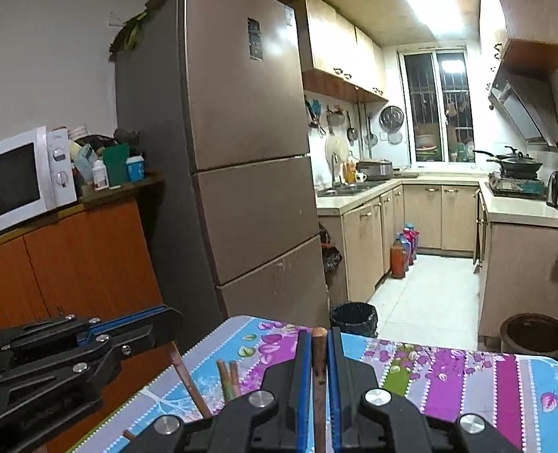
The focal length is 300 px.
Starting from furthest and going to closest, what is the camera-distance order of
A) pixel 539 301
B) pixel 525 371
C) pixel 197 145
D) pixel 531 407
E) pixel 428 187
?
pixel 428 187
pixel 539 301
pixel 197 145
pixel 525 371
pixel 531 407

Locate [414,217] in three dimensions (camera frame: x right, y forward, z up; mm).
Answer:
(1304, 2751, 114)

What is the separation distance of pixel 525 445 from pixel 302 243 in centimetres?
102.0

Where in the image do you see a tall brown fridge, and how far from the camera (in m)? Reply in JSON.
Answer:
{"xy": [240, 172], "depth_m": 0.935}

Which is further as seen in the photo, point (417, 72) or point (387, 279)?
point (417, 72)

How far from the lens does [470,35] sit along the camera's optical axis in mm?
2140

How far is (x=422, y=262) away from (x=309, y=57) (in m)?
2.073

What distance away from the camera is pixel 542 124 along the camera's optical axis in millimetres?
1268

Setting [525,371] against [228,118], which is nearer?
[525,371]

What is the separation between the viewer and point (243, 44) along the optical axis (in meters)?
0.890

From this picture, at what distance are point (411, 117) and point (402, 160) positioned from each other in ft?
1.718

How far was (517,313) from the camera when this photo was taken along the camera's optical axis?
1.166m

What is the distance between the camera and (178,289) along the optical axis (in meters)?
1.078

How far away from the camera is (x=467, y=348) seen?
136.2 centimetres

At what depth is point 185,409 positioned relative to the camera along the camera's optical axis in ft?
1.451

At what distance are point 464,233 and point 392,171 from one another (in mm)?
984

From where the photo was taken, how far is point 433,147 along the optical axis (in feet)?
9.784

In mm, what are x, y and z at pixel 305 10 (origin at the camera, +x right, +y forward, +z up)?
(110, 1571, 1391)

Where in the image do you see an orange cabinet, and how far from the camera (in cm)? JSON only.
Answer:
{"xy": [71, 261], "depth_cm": 73.4}

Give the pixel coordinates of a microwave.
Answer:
(12, 183)
